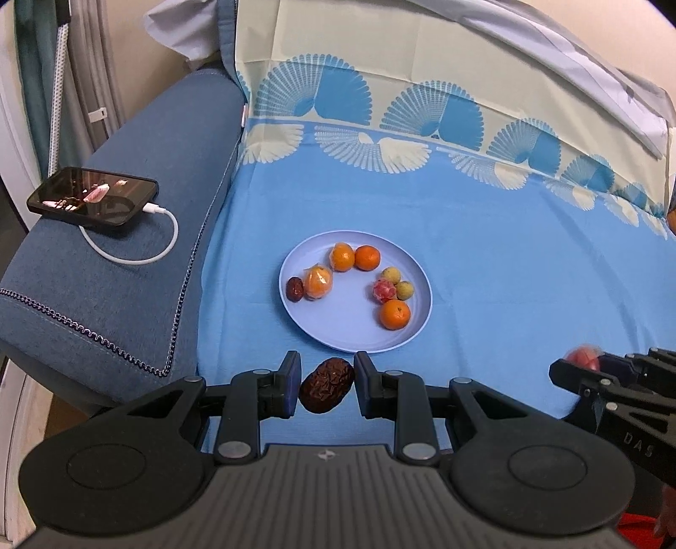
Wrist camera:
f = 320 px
**Question:** Tell me how far into the scene pixel (325, 181) sits, measured from the camera. I need it in millimetres.
**Answer:** ~578mm

**Question:** Along the viewing direction, how far away is pixel (182, 171) (millimetres)?
**Answer:** ~353mm

**Question:** Depth of pixel (527, 426) from the viewer (millimetres)?
**Answer:** ~61mm

**Question:** farther from camera: pixel (484, 209) or pixel (69, 310)?
**Answer:** pixel (484, 209)

**Question:** Pixel (476, 178) and pixel (233, 201): which is further from the camera?
**Answer:** pixel (476, 178)

